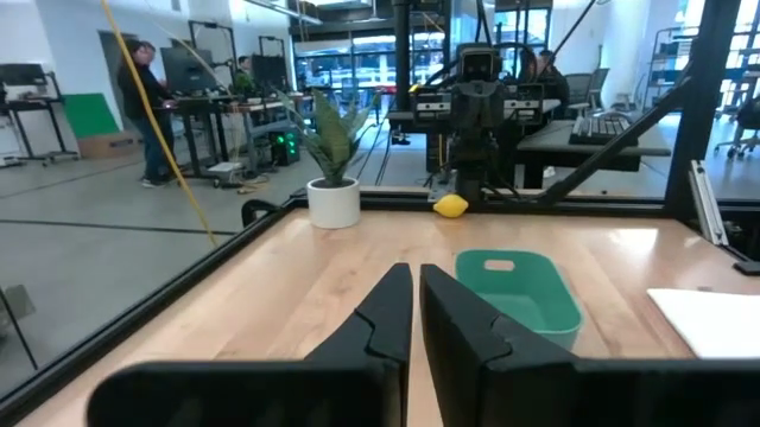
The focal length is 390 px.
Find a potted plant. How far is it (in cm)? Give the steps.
Position in the image: (330, 142)
Opposite edges: (315, 224), (327, 99)
Span in pixels = sqrt((327 - 315)**2 + (224 - 99)**2) = 126 px
True span ~ 22.1 cm
Distance = focal length * true span / span in pixels = 390 * 22.1 / 126 = 68.4 cm
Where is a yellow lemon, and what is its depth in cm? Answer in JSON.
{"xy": [453, 205], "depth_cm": 71.4}
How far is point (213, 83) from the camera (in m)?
3.96
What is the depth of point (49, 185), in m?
4.44
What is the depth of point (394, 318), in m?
0.07
